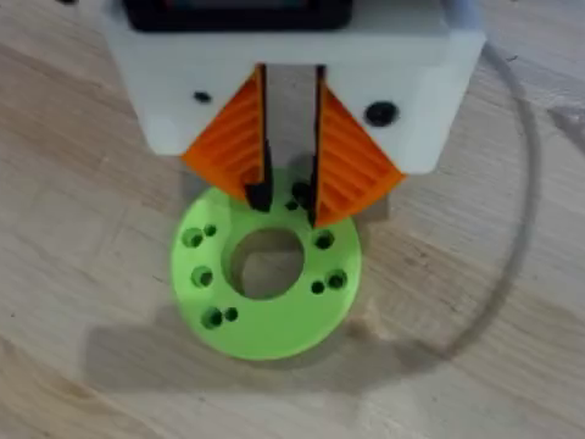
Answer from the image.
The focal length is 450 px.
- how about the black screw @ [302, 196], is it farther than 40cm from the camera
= No.
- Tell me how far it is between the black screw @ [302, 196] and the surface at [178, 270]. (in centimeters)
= 6.4
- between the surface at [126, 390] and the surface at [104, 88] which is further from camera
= surface at [104, 88]
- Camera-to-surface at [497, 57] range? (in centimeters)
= 23.4
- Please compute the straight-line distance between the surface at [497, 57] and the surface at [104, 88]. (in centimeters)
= 21.6
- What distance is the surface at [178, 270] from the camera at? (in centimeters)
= 19.7
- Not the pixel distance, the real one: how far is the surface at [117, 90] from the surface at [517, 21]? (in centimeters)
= 22.2
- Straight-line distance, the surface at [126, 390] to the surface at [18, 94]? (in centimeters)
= 17.9
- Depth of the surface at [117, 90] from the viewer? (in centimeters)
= 25.3
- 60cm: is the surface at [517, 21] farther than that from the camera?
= No.
